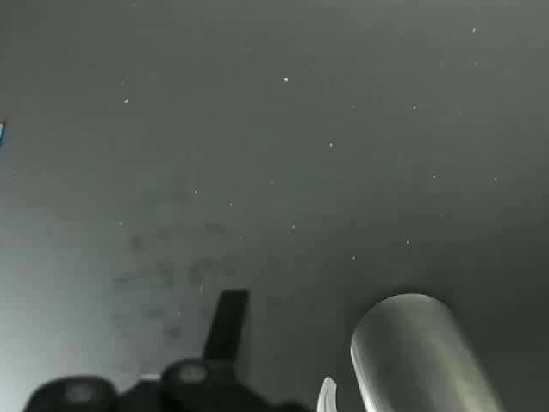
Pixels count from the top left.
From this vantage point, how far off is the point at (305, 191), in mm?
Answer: 503 millimetres
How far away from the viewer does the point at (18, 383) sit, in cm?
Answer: 54.4 centimetres
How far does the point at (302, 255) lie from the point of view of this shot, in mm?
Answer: 515 millimetres
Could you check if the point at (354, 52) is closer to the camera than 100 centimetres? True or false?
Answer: true
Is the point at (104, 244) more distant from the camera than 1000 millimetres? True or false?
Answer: false
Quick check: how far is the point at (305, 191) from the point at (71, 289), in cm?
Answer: 20.8 centimetres
